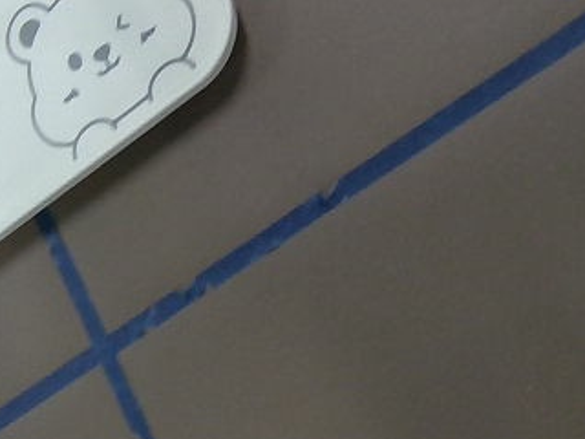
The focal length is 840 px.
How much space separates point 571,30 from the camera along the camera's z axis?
0.334 meters

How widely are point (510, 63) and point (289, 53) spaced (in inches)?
3.80

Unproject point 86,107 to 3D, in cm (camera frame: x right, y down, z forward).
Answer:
(-10.2, -5.6, 41.3)

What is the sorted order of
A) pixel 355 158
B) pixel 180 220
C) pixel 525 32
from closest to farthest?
pixel 525 32 → pixel 355 158 → pixel 180 220

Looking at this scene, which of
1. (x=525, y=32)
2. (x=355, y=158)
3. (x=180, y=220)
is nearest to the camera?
(x=525, y=32)

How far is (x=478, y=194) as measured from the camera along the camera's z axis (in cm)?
34.3

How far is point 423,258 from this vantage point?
13.77 inches

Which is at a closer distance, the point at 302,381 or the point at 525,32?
the point at 525,32

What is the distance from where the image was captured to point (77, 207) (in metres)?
0.414

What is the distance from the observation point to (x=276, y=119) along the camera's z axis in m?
0.378

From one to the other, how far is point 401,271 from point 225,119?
107 mm

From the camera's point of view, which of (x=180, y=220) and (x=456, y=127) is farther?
(x=180, y=220)

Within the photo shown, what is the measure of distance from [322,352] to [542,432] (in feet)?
0.299

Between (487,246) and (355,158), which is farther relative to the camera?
(355,158)

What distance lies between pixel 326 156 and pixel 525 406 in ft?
0.422

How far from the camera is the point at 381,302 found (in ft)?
1.164

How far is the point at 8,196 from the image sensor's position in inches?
16.82

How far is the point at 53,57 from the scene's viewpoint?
1.388 feet

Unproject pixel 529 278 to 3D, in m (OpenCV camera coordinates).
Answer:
(0.092, 0.023, 0.334)

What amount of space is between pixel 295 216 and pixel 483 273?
0.083 metres

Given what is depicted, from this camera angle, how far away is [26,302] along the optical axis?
42.1cm

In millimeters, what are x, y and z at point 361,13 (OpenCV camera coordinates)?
(30, -90, 366)

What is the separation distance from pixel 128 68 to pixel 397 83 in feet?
0.439
